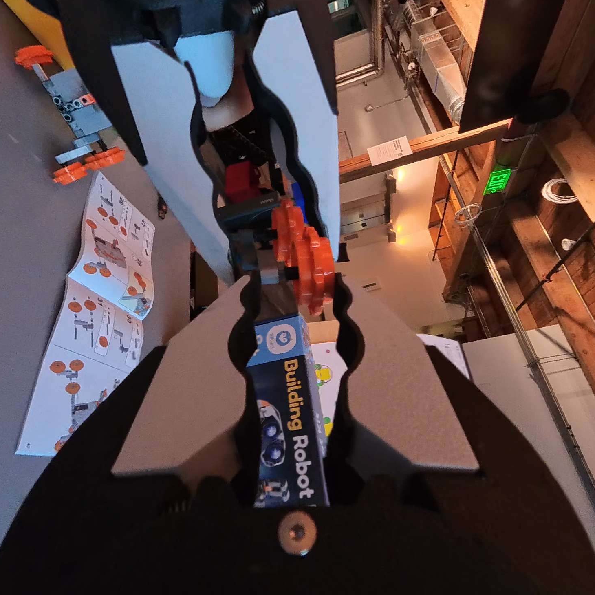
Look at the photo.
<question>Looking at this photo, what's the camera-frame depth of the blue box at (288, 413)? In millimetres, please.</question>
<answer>412 millimetres</answer>
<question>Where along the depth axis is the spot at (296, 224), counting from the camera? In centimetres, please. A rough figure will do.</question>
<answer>15 centimetres</answer>
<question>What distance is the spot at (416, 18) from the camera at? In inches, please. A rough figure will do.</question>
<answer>192 inches</answer>
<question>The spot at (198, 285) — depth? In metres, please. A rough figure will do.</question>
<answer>0.68 metres</answer>
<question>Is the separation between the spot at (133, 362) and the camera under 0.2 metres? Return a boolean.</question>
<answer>false</answer>
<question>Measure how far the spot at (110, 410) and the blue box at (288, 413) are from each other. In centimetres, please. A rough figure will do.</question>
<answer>36 centimetres</answer>
